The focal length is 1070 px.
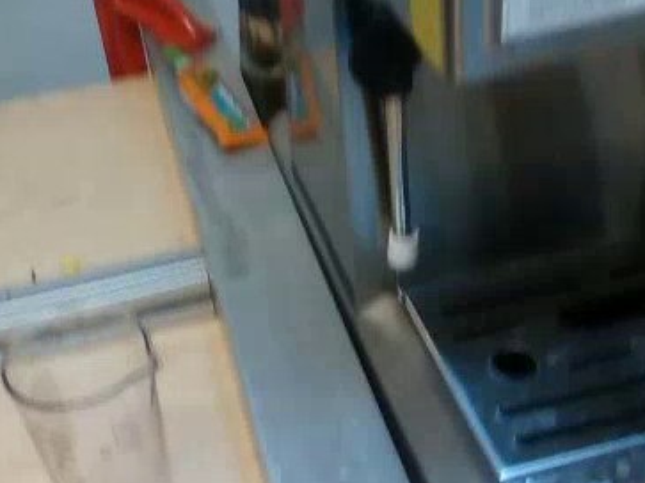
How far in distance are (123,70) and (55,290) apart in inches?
10.11

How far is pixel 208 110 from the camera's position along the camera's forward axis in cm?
59.6

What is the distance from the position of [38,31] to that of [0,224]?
580 mm

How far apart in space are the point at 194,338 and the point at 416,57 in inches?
8.15

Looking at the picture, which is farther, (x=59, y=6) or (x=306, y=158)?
(x=59, y=6)

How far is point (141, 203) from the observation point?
628 mm

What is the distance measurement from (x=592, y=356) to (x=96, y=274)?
0.250m

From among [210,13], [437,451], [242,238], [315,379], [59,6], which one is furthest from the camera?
[59,6]

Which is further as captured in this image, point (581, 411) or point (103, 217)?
point (103, 217)

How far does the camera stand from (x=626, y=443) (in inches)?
15.47

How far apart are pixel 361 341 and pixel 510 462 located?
0.307 ft

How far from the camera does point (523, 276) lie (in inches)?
18.61

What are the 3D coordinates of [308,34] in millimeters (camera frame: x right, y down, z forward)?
(-6, -89, 464)

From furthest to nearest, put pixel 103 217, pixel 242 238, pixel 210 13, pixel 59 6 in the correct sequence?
pixel 59 6, pixel 210 13, pixel 103 217, pixel 242 238

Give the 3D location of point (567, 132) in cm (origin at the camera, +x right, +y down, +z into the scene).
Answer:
(10.1, -4.5, 44.9)

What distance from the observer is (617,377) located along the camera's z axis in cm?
42.0

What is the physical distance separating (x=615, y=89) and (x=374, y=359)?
0.148m

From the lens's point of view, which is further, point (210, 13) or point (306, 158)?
point (210, 13)

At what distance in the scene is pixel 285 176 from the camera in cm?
56.0

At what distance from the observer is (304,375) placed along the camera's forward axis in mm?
440

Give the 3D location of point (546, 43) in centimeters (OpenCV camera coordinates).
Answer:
(5.9, -5.2, 28.6)

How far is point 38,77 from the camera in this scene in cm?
118.0

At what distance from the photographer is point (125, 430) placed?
373 millimetres
